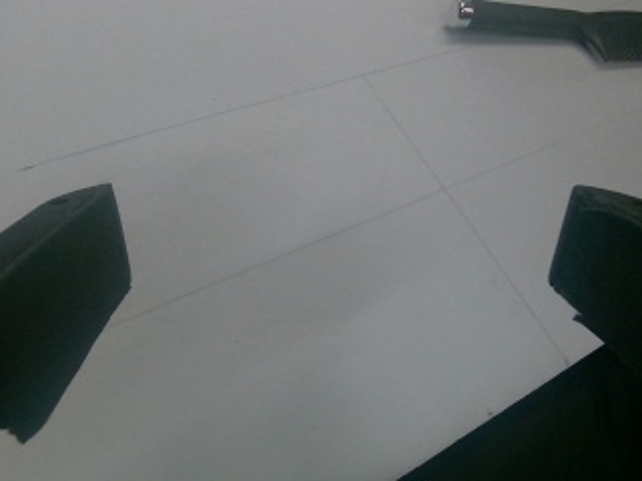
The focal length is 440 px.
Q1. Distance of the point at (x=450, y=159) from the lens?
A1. Maybe 25.7 centimetres.

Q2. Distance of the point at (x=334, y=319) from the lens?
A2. Maybe 20.1 centimetres.

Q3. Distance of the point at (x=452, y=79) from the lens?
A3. Maybe 28.8 centimetres.

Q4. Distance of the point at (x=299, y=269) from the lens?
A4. Maybe 20.9 centimetres.

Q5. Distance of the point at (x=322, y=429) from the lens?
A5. Maybe 17.8 centimetres.

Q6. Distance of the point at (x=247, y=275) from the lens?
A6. Maybe 20.3 centimetres.

